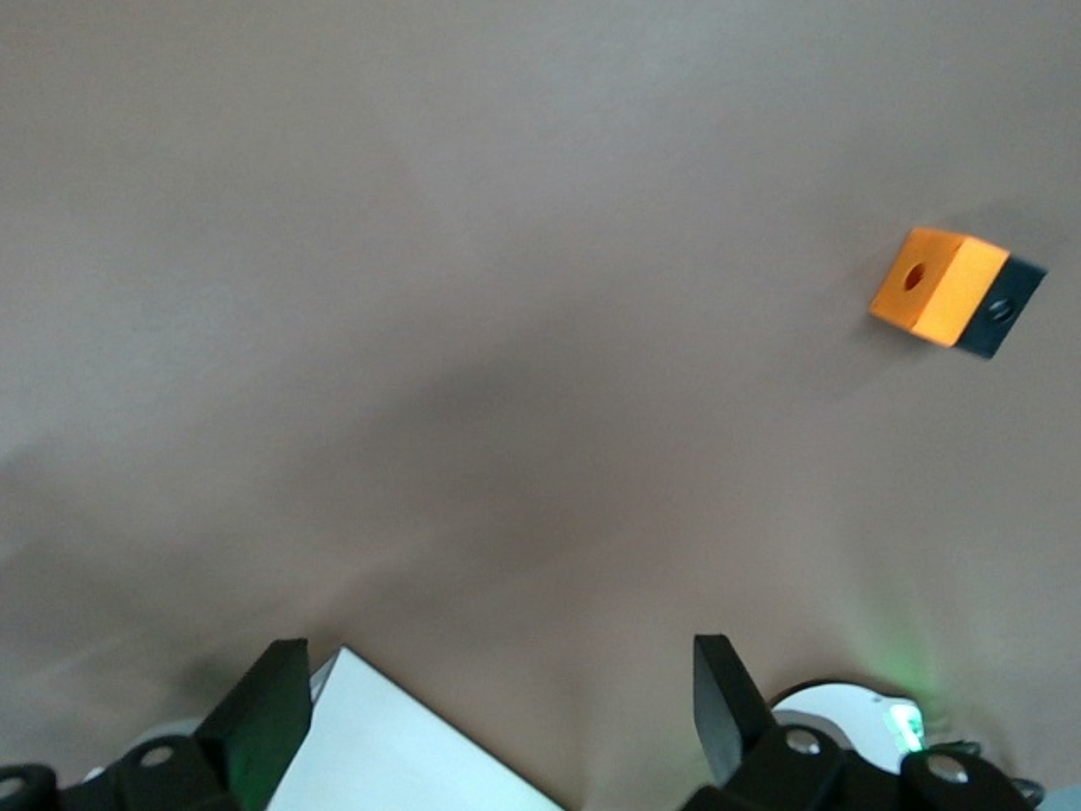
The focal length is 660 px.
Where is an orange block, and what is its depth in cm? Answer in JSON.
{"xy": [938, 284], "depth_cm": 45.4}
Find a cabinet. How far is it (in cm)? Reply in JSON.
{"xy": [406, 754], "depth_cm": 61.5}
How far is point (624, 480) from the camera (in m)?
0.59
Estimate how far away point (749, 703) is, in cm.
11.7
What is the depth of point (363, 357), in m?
0.56
